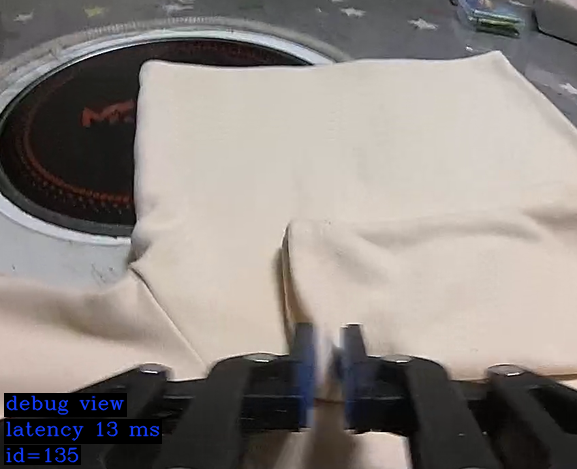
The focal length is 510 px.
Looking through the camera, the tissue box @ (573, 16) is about 460 millimetres away.
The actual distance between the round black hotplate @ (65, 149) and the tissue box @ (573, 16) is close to 520 millimetres.
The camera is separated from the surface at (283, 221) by 226 millimetres.
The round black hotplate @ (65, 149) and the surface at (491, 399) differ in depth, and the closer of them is the surface at (491, 399).
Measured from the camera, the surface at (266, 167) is 257 millimetres away.
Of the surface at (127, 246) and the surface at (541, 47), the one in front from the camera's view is the surface at (127, 246).
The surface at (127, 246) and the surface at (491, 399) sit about 172 millimetres from each other.
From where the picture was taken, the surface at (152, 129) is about 269 millimetres away.
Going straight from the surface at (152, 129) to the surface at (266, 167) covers 69 millimetres.
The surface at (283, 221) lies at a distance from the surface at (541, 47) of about 393 millimetres.
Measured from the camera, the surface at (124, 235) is 223 millimetres away.
